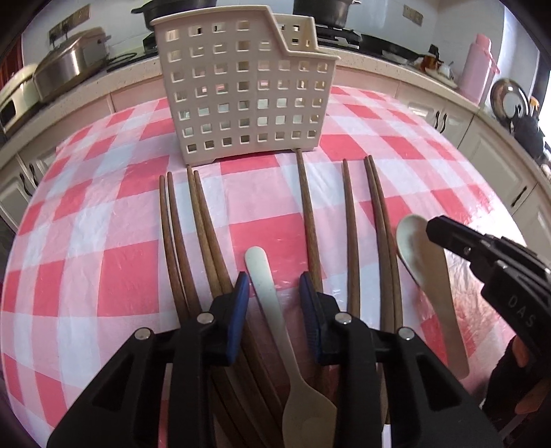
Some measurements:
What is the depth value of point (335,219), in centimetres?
16.5 centimetres.
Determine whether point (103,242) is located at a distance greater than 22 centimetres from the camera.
No.
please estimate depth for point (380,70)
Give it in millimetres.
373 millimetres.
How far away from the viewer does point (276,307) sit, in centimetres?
12.1 centimetres.
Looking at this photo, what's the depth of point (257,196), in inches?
6.9 inches.
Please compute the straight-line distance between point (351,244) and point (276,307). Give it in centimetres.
7.1 centimetres.
